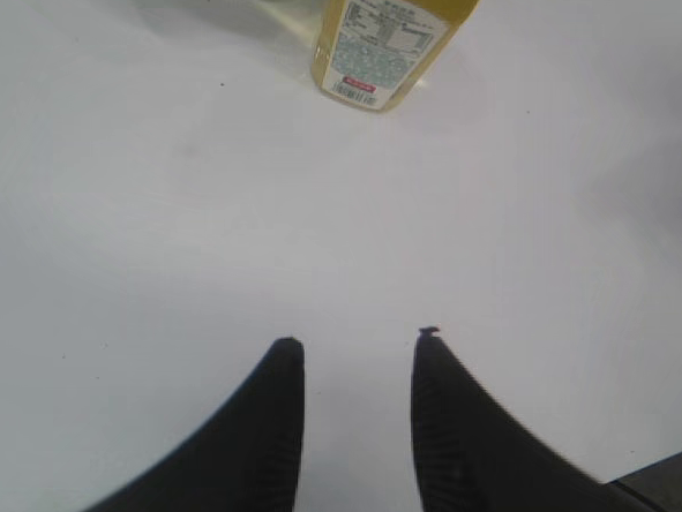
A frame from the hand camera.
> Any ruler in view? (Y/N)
N
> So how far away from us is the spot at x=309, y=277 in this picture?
Roughly 12.9 inches
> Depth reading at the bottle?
Roughly 9.3 inches
